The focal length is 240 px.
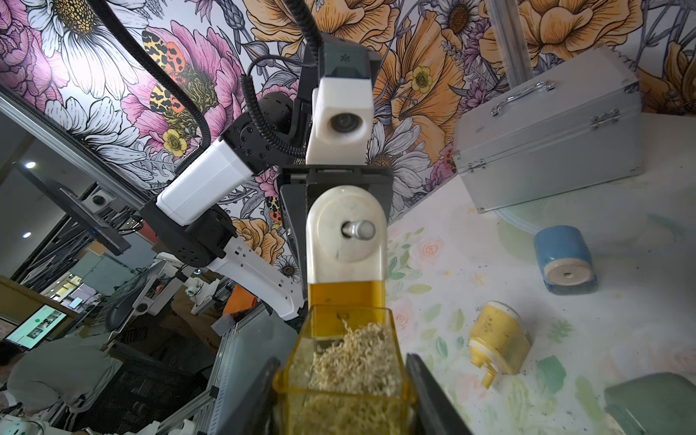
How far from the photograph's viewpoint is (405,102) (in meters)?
0.651

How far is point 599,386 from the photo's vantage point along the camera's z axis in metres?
0.290

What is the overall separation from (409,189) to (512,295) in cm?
42.7

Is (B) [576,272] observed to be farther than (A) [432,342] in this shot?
No

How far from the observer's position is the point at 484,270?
47.1cm

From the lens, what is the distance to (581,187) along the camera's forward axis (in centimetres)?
44.6

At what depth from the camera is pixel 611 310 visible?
0.323 meters

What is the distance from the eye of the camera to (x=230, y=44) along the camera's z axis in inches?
21.80

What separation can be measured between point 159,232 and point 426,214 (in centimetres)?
59.9

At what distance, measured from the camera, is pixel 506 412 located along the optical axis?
328mm

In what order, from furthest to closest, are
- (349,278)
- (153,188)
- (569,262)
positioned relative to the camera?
(153,188), (569,262), (349,278)

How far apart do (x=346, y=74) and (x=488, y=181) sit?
467 mm

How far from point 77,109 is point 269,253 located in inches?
22.32

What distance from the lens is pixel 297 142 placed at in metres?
0.255

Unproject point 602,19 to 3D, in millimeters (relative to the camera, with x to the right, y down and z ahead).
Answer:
(468, -349, 438)

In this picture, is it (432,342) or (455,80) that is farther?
(455,80)

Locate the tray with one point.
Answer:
(347, 380)

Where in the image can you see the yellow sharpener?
(344, 297)

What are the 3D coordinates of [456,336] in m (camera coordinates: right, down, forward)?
(0.202, 0.178, 0.428)
